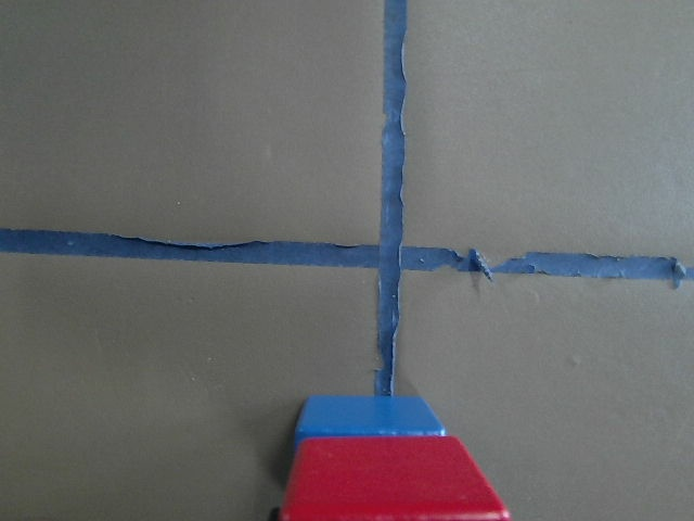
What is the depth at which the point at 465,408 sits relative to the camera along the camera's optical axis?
21.3cm

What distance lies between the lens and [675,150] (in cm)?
22.0

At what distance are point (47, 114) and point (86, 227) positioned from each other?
5.1cm

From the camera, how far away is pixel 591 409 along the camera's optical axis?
21.5 centimetres

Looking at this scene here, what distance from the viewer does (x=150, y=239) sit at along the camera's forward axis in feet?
0.69

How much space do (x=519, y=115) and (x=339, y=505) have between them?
17.6cm

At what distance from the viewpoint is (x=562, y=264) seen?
0.22 m

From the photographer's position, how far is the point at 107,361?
209 millimetres

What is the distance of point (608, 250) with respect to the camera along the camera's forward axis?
21.8cm

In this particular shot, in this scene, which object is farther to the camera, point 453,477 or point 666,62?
point 666,62

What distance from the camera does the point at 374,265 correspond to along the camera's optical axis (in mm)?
214

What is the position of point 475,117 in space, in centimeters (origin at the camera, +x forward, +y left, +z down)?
(21.8, -5.5, -6.3)

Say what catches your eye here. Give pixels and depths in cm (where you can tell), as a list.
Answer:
- blue block [369,416]
- red block [393,482]: 12.7 cm

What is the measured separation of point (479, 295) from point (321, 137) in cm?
9.6

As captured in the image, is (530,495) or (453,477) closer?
(453,477)

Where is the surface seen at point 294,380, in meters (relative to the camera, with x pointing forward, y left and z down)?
(0.211, 0.022, 0.049)

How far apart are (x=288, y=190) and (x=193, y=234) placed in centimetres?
4.4
